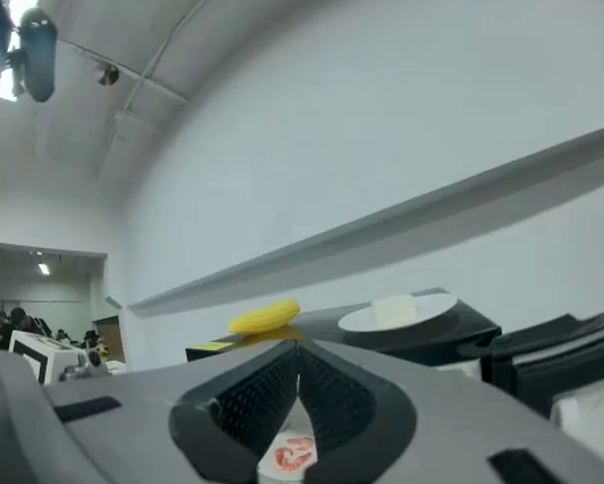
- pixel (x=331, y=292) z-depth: 30 inches
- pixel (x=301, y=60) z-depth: 29 inches
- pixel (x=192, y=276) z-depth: 39 inches
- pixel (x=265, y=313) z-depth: 15 inches
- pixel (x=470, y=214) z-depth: 21 inches
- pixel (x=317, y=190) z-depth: 25 inches
